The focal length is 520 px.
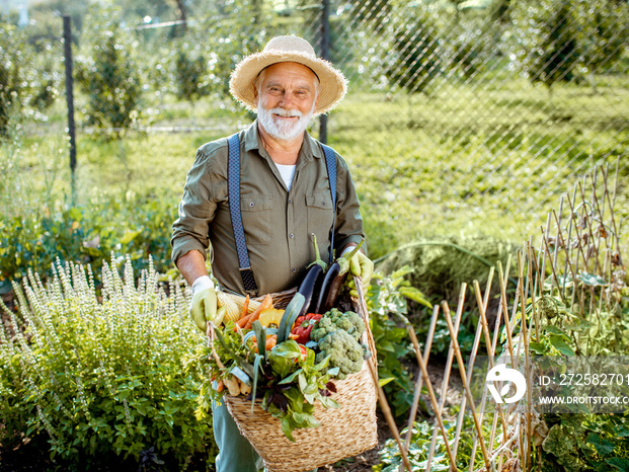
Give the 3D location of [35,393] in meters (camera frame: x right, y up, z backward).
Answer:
(-1.15, -0.65, -2.12)

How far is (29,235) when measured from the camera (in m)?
3.48

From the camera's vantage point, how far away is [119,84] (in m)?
7.41

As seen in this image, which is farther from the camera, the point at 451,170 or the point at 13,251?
the point at 451,170

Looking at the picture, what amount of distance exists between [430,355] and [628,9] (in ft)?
15.4

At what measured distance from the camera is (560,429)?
1.91m

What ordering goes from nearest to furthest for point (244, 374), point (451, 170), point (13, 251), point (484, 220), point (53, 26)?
point (244, 374)
point (13, 251)
point (484, 220)
point (451, 170)
point (53, 26)

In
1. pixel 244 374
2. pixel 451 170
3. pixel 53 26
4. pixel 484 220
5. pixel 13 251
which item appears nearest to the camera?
pixel 244 374

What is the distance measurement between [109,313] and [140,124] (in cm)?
523

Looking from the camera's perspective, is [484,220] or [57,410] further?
[484,220]

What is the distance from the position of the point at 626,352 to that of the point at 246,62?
2302 mm

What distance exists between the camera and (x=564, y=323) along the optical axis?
211cm

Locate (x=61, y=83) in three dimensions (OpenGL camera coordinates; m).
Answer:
(-4.53, 2.73, -9.17)

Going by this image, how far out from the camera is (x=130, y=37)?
803 centimetres

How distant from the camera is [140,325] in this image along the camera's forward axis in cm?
227

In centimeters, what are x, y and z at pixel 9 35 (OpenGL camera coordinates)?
(-414, 272, -695)

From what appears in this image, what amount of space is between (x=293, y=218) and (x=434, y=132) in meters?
6.85

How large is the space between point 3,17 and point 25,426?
23.3 ft

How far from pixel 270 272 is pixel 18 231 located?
241 cm

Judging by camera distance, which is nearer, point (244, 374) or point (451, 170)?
point (244, 374)

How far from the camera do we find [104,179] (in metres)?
7.60

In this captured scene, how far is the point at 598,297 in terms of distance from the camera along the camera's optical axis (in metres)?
3.32

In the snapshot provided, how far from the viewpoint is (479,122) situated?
349 inches
